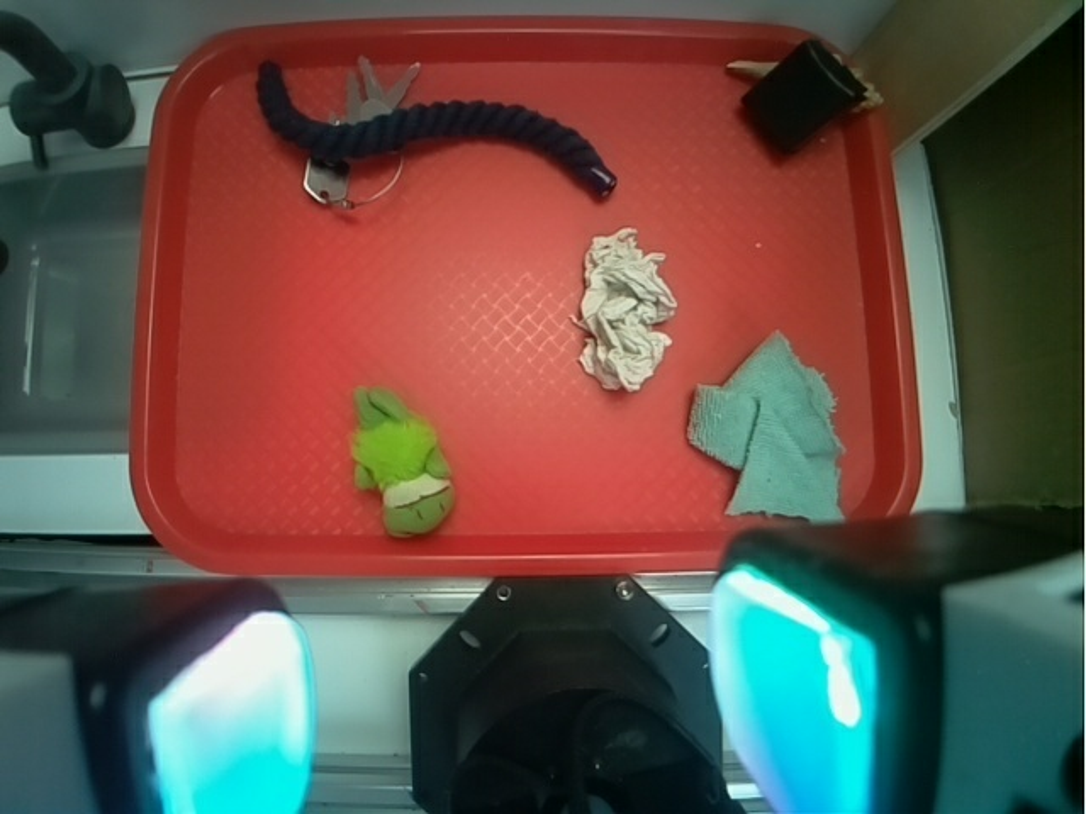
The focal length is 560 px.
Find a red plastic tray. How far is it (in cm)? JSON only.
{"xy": [511, 550], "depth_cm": 27.3}
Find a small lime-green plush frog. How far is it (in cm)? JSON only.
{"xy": [403, 463], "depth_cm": 25.5}
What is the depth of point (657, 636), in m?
0.257
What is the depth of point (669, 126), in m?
0.305
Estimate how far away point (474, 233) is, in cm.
29.7
